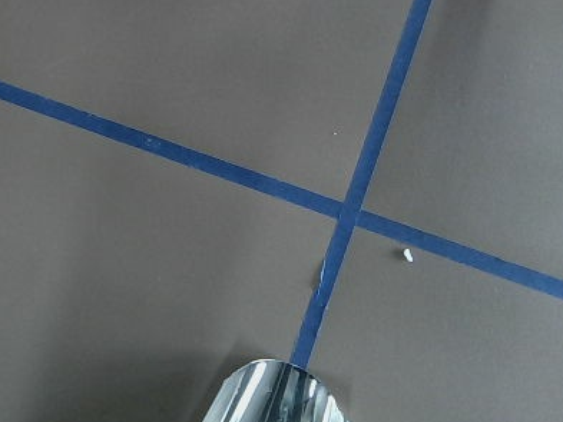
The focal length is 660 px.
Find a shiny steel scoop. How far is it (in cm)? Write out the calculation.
Location: (274, 415)
Opposite edges: (208, 412), (341, 412)
Size in pixels = 341 - 208 = 133 px
Real size ≈ 7.3 cm
Depth = focal length * real size / size in pixels = 660 * 7.3 / 133 = 36.2 cm
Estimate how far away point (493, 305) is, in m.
0.37
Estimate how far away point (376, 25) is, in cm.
39.1
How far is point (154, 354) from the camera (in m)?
0.37
